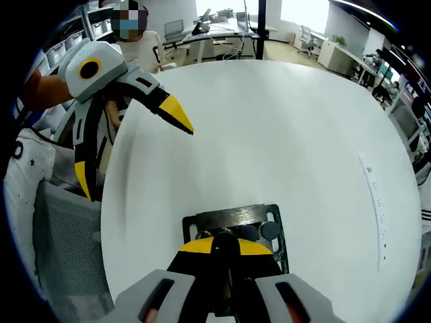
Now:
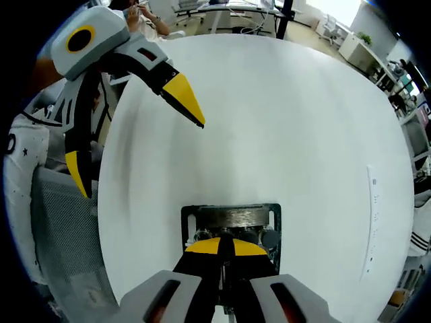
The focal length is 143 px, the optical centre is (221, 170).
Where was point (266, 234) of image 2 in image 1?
[264, 226]
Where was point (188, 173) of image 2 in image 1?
[186, 185]
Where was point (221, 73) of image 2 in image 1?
[209, 96]
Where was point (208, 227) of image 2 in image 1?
[208, 229]
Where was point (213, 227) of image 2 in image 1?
[213, 229]
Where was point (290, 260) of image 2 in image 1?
[298, 260]
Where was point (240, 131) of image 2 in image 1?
[230, 144]
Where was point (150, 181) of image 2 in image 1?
[151, 196]
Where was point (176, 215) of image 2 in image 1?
[177, 226]
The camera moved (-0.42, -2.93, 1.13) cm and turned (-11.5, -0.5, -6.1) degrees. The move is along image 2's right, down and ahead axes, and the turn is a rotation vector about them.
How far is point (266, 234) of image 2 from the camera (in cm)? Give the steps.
In image 1: (264, 226)
Lens distortion: too large to triangulate
Estimated depth ≈ 12.3 cm
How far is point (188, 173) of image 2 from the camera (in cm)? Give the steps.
In image 1: (186, 185)
Lens distortion: small
With the camera's turn undone = (186, 185) rotated by (11.5, 0.5, 6.1) degrees = (187, 153)
Shift in y = 153 - 173 = -20 px
Pixels from centre = 153 - 170 = -17 px
Depth = (focal length · move down - pixels from centre · move ahead) / shift = (143 · (-2.93) - (-17) · 1.13) / (-20) = (-418.99 - (-19.21)) / (-20) = -399.78 / (-20) = 20.0 cm
